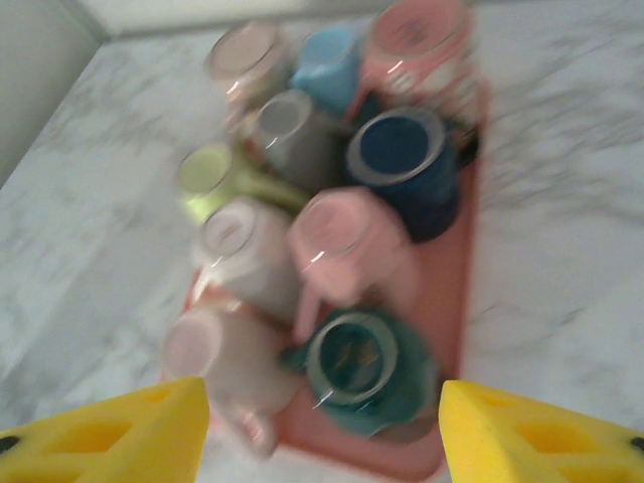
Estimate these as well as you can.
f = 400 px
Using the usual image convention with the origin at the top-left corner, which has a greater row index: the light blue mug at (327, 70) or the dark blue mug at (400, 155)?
The dark blue mug
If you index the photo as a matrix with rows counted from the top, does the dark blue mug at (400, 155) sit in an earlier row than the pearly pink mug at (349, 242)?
Yes
